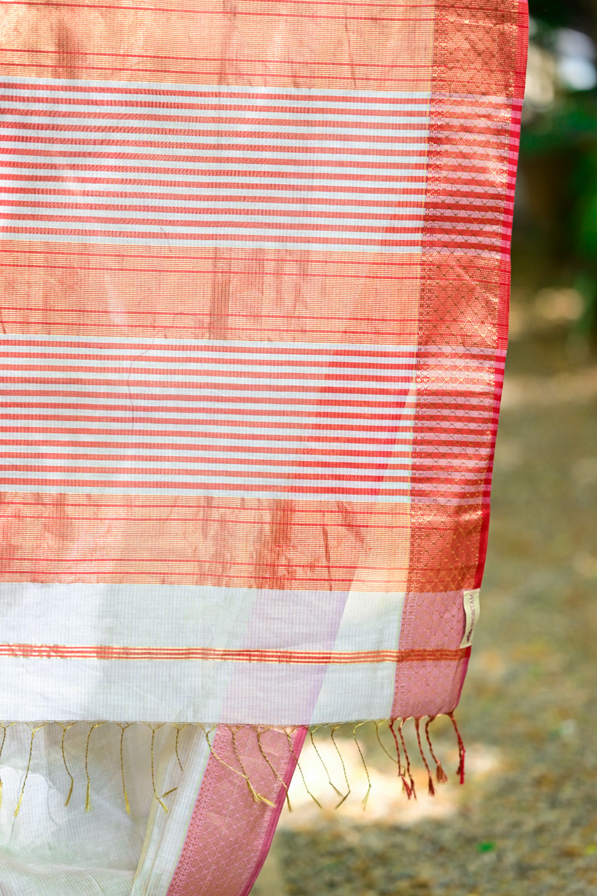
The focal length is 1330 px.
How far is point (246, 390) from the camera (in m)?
1.02
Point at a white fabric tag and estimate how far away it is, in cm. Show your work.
Pixel: (470, 614)
Endpoints: (466, 646), (475, 588)
Size in pixels = √((475 − 466)² + (646 − 588)²) = 59 px
Real size ≈ 4.7 cm
Depth = focal length × real size ÷ size in pixels = 1330 × 4.7 ÷ 59 = 105.9 cm
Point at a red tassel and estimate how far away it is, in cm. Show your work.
Pixel: (397, 754)
Endpoints: (392, 718), (409, 798)
Size in pixels = √((409 − 392)² + (798 − 718)²) = 82 px
Real size ≈ 6.5 cm
Depth = focal length × real size ÷ size in pixels = 1330 × 6.5 ÷ 82 = 105.4 cm
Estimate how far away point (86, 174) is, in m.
1.00
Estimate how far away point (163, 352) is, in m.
1.01
